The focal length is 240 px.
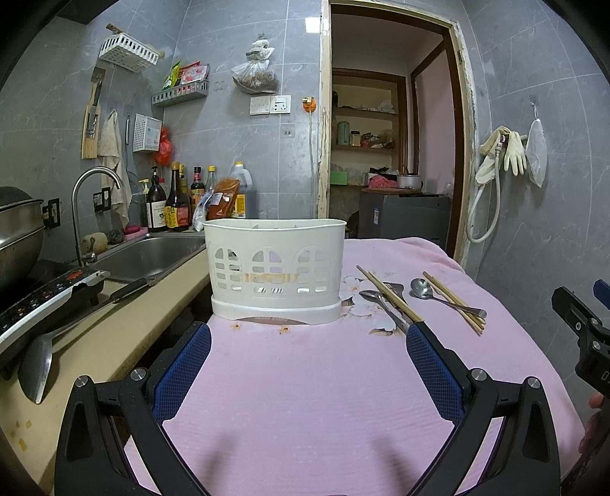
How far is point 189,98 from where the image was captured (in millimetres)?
769

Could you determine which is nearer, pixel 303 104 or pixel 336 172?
pixel 303 104

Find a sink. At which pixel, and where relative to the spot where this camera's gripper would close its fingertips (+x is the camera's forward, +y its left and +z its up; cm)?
(149,256), offset (58.1, 56.9, 3.9)

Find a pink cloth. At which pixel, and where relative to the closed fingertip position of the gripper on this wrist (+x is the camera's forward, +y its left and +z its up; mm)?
(305, 401), offset (49, 0, -93)

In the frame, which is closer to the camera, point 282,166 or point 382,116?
point 282,166

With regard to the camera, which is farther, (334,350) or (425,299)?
(425,299)

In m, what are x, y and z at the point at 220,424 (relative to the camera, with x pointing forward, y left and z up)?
(0.146, 0.071, -0.137)

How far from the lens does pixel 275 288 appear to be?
28.5 cm

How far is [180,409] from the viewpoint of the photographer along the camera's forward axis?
151 millimetres

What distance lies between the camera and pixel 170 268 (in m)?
0.435

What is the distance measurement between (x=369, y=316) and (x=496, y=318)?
0.725 feet

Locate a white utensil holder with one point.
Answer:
(275, 267)

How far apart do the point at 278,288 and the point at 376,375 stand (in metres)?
0.153

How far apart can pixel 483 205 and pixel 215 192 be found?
1221mm

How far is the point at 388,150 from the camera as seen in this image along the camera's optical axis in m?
2.026

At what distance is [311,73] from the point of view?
2.511 ft

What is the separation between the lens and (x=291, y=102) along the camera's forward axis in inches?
31.89

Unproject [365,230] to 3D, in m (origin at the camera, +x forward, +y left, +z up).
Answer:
(1.623, -0.420, 0.193)

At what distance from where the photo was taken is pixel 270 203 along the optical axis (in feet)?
3.126

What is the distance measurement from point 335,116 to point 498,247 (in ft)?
6.173
